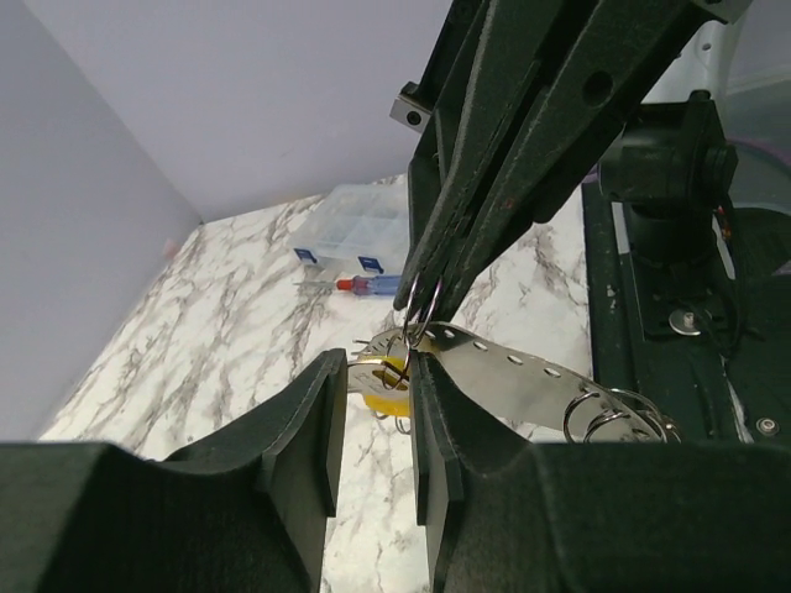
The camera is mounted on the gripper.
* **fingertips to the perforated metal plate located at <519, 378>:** 4.6 centimeters
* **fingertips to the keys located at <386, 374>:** 0.4 centimeters
